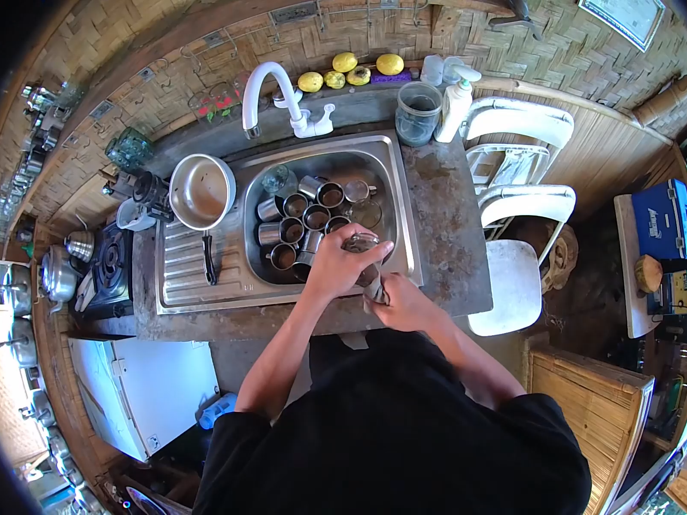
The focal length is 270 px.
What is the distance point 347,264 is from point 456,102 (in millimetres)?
405

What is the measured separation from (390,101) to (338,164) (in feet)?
0.719

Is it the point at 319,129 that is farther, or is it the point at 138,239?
the point at 138,239

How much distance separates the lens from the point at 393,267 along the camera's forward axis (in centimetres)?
56.6

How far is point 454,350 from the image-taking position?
13.71 inches

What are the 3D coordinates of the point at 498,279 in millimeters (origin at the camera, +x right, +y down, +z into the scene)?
(619, 85, 930)

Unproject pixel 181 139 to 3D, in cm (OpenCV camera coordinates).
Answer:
(-44.4, -32.1, 56.5)

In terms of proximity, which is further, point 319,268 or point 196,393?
point 196,393

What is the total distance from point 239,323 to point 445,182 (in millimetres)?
604

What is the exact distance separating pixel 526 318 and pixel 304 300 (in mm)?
953

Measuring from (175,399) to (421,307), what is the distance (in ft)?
4.428

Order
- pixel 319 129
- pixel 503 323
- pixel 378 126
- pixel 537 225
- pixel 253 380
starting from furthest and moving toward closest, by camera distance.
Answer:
1. pixel 537 225
2. pixel 503 323
3. pixel 378 126
4. pixel 319 129
5. pixel 253 380

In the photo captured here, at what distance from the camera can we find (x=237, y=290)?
61.0cm

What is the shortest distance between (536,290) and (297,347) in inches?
39.58

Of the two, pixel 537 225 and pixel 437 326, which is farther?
pixel 537 225

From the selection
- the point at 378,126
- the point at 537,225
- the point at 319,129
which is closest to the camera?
the point at 319,129

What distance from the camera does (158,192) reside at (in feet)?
1.825

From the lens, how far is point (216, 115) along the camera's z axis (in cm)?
53.5

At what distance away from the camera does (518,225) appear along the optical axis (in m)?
1.207

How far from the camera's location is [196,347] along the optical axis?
4.274 feet

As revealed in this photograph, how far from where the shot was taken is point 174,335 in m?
0.608

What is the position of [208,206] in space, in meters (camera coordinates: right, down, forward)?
(-0.371, -0.140, 0.646)

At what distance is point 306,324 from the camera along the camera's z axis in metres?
0.363
